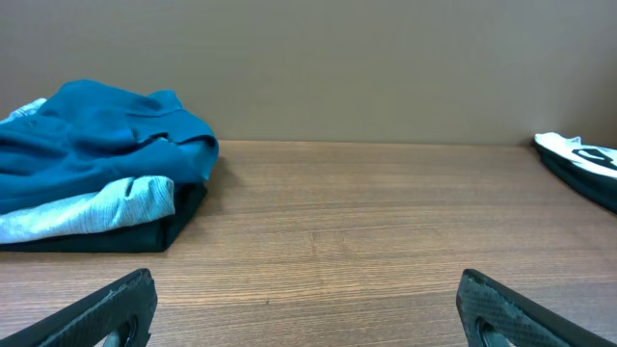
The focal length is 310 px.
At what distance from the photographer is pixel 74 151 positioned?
0.330 metres

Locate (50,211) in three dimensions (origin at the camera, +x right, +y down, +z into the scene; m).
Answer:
(-0.248, 0.035, 0.297)

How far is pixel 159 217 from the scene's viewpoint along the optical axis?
1.089ft

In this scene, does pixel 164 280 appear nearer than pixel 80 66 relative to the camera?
Yes

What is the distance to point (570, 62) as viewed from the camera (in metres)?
0.627

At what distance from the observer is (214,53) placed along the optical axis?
52.3cm

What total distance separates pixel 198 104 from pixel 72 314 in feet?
1.797

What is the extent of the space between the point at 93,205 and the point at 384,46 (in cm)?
50.0

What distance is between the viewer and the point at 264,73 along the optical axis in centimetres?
55.4

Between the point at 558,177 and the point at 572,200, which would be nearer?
the point at 572,200

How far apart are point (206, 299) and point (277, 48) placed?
412 mm

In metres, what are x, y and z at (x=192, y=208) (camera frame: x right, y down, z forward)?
(-0.146, 0.043, 0.391)

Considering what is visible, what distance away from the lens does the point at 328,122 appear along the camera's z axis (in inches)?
24.54

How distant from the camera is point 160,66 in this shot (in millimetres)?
523

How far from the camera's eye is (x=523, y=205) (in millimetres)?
490

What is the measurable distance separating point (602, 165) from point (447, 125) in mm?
291

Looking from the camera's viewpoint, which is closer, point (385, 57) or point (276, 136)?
point (385, 57)

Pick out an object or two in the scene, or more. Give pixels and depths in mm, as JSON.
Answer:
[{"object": "brown wall", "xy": [308, 67], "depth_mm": 559}]
